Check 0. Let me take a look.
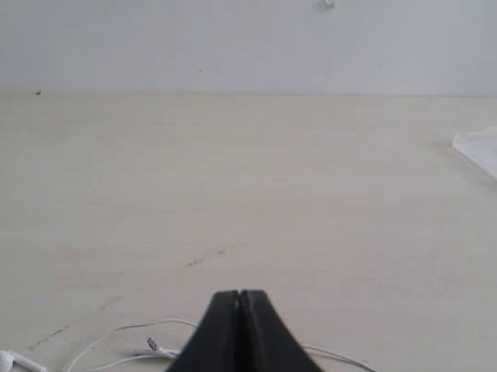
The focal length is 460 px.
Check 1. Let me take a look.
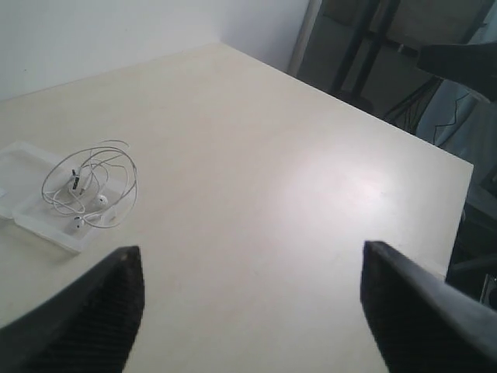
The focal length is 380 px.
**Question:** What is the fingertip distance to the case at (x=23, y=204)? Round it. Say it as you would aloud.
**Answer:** Forty-three centimetres

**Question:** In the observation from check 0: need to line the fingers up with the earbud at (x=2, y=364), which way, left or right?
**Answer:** Left

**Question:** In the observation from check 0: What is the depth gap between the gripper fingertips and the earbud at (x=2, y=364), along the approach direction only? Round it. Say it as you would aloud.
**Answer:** Fourteen centimetres

